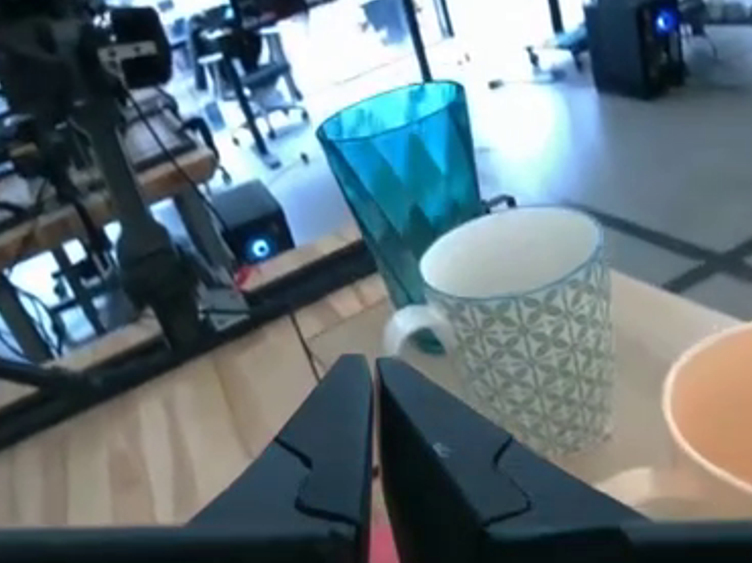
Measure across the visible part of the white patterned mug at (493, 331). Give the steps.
Physical span ~ 9.9 cm
Opposite edges: (387, 331), (610, 331)
Span in the image = 610 - 387 = 223 px
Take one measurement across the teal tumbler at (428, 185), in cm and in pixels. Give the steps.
Physical span ~ 7.5 cm
Opposite edges: (356, 217), (474, 166)
Span in the image = sqrt((474 - 356)**2 + (217 - 166)**2) = 129 px
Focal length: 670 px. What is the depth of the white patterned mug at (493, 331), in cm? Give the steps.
Distance = focal length * physical span / span in the image = 670 * 9.9 / 223 = 29.7 cm
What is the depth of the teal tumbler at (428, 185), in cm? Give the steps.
Distance = focal length * physical span / span in the image = 670 * 7.5 / 129 = 39.0 cm
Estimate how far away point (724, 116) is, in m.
2.992
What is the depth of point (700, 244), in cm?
221.0
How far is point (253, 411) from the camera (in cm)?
70.5
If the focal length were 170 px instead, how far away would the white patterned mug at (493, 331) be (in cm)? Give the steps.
Distance = focal length * physical span / span in the image = 170 * 9.9 / 223 = 7.5 cm
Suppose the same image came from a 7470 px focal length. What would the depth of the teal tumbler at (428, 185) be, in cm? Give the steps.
Distance = focal length * physical span / span in the image = 7470 * 7.5 / 129 = 434.3 cm
